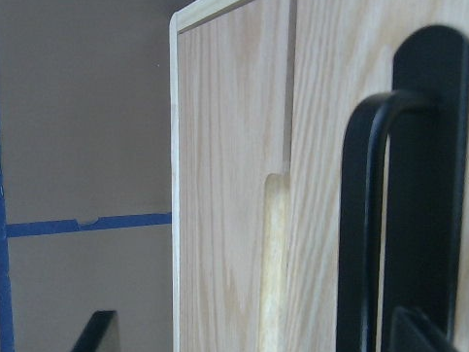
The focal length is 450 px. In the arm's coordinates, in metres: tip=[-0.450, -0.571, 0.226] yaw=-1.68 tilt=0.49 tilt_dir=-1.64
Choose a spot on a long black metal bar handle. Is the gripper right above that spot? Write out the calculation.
Long black metal bar handle: pixel (372, 118)
Where the gripper would land: (108, 218)
Offset right in the image ≈ 0.024 m
Offset up in the image ≈ 0.069 m
Image right, in the arm's axes = (cos(yaw), sin(yaw)) = (cos(-1.68), sin(-1.68)) = (-0.109, -0.994)
Image up, in the arm's axes = (-sin(yaw), cos(yaw)) = (0.994, -0.109)
Move = offset right × image right + offset up × image up = 0.024 × (-0.109, -0.994) + 0.069 × (0.994, -0.109) = (0.066, -0.031) m
New position = tip + move = (-0.450, -0.571) + (0.066, -0.031) = (-0.384, -0.602) m
Length of the move = √(0.066² + (-0.031)²) = 0.073 m
Lined up (within 0.02 m)? 0.073 ≥ 0.02, so no
